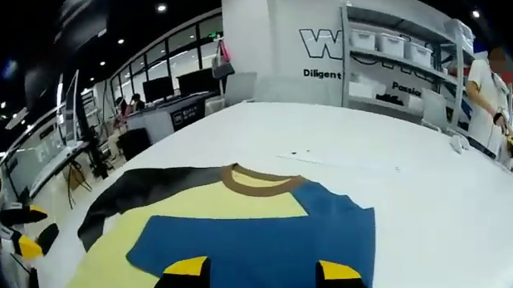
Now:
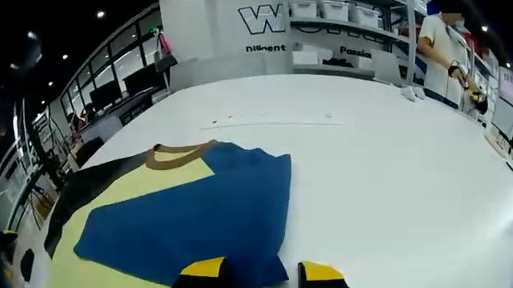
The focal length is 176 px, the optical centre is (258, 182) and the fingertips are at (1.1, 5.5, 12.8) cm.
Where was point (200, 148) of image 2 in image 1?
[288, 182]
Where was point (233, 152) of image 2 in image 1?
[323, 194]
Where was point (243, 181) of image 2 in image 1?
[337, 228]
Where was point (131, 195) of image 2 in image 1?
[205, 214]
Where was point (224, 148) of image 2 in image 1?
[313, 188]
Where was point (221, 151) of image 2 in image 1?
[310, 190]
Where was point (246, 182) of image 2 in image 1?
[340, 229]
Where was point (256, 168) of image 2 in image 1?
[346, 217]
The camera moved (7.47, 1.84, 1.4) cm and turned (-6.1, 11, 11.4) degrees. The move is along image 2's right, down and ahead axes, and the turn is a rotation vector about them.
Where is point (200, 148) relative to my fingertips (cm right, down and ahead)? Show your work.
Match in image 1: (288, 182)
Lens distortion: small
With the camera's turn undone = (288, 182) rotated by (6.1, -11, -11.4) degrees = (252, 161)
Disparity in x = 252 - 200 = 52 px
Pixels from centre = 252 - 258 = -6 px
Depth = (focal length * move right - pixels from centre * move ahead) / disparity = (176 * 7.47 - (-6) * 1.4) / 52 = (1314.72 - (-8.4)) / 52 = 1323.12 / 52 = 25.4 cm
Right of the camera: about -8.8 cm
Down from the camera: about -5.1 cm
From the fingertips = (right, down, depth) - fingertips = (-8.8, -5.1, 25.4) - (1.1, 5.5, 12.8) = (-9.9, -10.6, 12.6) cm
Between the fingers? no
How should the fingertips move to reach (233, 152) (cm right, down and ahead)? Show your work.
Match in image 1: (323, 194)
Lens distortion: small
With the camera's turn undone = (323, 194) rotated by (6.1, -11, -11.4) degrees = (286, 166)
Disparity in x = 286 - 233 = 53 px
Pixels from centre = 286 - 258 = 28 px
Depth = (focal length * move right - pixels from centre * move ahead) / disparity = (176 * 7.47 - 28 * 1.4) / 53 = (1314.72 - 39.2) / 53 = 1275.52 / 53 = 24.1 cm
Right of the camera = (x - centre x) * depth / focal length = (233 - 258) * 24.1 / 176 = -3.4 cm
Down from the camera = (y - centre y) * depth / focal length = (152 - 182) * 24.1 / 176 = -4.1 cm
From the fingertips = (right, down, depth) - fingertips = (-3.4, -4.1, 24.1) - (1.1, 5.5, 12.8) = (-4.5, -9.6, 11.3) cm
Between the fingers? no
